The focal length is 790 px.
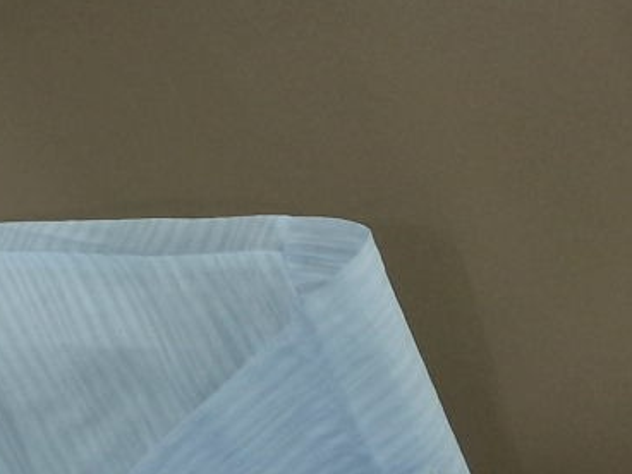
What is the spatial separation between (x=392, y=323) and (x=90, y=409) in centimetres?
11.0

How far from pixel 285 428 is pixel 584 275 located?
0.344 ft

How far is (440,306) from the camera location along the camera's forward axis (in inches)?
9.84

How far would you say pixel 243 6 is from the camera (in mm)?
256

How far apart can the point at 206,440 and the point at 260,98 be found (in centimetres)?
11.3

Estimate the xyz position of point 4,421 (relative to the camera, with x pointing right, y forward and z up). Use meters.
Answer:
(-0.107, 0.282, -0.063)

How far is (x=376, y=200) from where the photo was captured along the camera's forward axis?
0.826 feet

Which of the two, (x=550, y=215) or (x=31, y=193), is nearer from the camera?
(x=550, y=215)

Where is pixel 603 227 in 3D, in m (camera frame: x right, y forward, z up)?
(0.087, 0.238, 0.003)

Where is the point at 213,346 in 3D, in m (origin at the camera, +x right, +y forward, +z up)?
(-0.033, 0.264, -0.035)

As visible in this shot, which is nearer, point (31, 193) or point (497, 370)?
point (497, 370)

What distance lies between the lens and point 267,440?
0.857 feet

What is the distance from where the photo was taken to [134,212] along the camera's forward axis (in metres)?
0.269

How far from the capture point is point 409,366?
23.9cm

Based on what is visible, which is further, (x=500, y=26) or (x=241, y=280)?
(x=241, y=280)

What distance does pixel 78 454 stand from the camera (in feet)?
0.910

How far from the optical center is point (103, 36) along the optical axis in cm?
26.7

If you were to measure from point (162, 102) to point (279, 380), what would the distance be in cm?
9.9

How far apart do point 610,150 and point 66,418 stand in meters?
0.198

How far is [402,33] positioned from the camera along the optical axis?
24.6cm

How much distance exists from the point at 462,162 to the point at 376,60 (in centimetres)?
4.2
